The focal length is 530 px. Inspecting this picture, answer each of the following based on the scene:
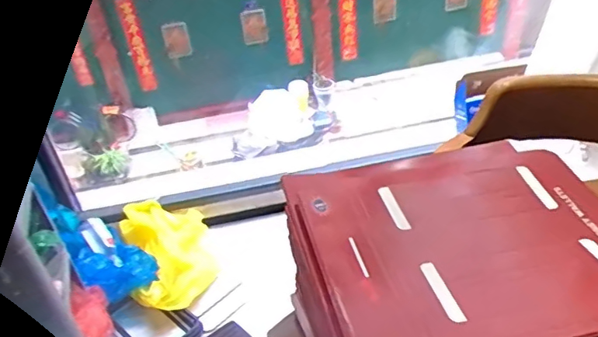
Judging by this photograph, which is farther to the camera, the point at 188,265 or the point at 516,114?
the point at 188,265

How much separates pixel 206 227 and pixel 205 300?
24.9 centimetres

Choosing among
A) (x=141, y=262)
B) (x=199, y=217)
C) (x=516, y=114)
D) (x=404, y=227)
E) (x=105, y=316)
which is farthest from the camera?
(x=199, y=217)

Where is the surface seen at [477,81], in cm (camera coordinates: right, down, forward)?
(55.6, -27.0, 165.2)

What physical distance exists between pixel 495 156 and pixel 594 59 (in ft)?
3.679

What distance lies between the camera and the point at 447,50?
6.313 ft

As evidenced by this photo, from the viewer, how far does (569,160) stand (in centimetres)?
138.0

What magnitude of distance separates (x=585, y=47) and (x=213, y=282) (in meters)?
1.215

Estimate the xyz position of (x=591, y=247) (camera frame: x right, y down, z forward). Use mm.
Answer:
(229, 62, 415)

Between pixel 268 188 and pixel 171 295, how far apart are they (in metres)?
0.463

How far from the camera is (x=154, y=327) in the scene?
1.448 metres

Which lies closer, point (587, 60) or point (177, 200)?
point (587, 60)

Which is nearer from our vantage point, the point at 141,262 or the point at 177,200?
the point at 141,262

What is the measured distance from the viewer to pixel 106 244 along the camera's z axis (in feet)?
5.265

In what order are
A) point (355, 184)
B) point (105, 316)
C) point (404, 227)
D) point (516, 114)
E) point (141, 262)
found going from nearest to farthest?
point (404, 227), point (355, 184), point (516, 114), point (105, 316), point (141, 262)

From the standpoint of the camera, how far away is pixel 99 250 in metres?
1.573

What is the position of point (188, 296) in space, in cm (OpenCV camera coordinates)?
(-31.6, 36.5, 151.4)

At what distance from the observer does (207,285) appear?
154.5cm

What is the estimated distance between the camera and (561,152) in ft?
4.562

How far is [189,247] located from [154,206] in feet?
0.569

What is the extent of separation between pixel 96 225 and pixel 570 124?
4.308 feet

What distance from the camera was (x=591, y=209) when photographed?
445mm

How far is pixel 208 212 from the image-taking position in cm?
171.4
